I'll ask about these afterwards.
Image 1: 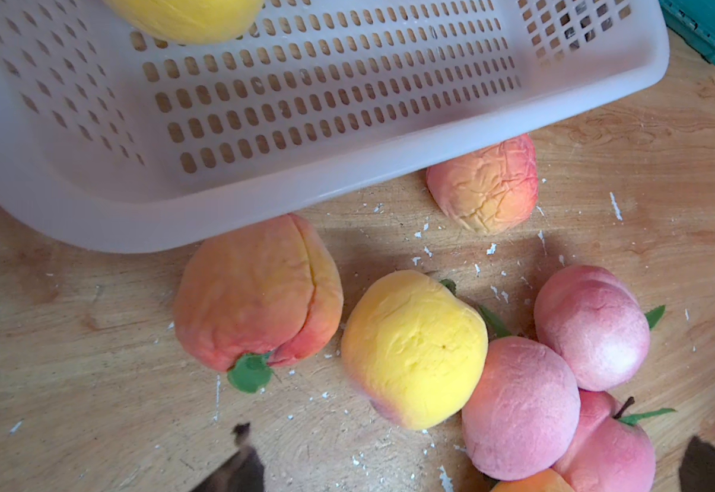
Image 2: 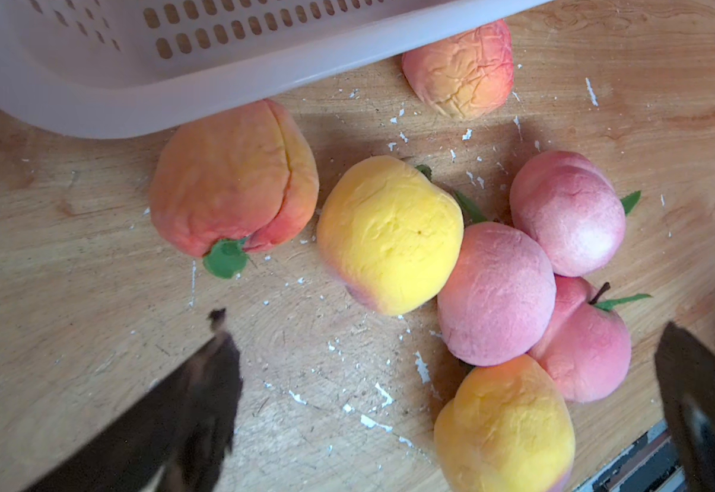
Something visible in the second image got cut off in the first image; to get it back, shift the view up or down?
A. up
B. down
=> B
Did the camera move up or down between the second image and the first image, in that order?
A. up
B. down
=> A
